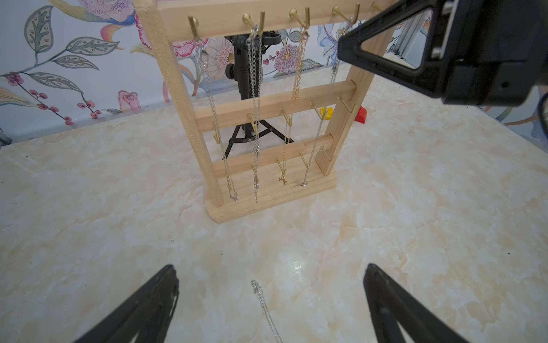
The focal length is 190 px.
To aim at the pale wooden jewelry display stand near 162,16, where should the TCP go, across and up or down? A rough figure will do. Don't use digits. Left: eight centimetres, up: twelve centimetres
The gripper tips — how far from the black tripod near 237,72? A rough figure will do. Don't use digits. Twenty-eight centimetres
The pale wooden jewelry display stand near 162,16: how far in front of the fingers, along the direction the hand points? A rough figure will do. Don't use digits. Ten centimetres
